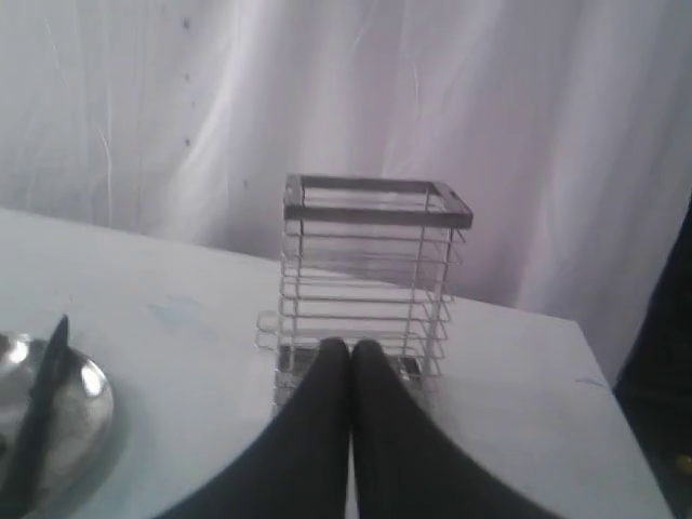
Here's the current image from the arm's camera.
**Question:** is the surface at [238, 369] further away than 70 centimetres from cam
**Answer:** no

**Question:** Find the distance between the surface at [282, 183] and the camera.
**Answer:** approximately 80.9 centimetres

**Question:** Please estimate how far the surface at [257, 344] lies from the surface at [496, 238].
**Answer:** approximately 38.8 centimetres

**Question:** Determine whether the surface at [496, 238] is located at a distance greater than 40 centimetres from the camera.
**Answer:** yes

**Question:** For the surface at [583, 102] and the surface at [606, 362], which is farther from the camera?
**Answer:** the surface at [606, 362]

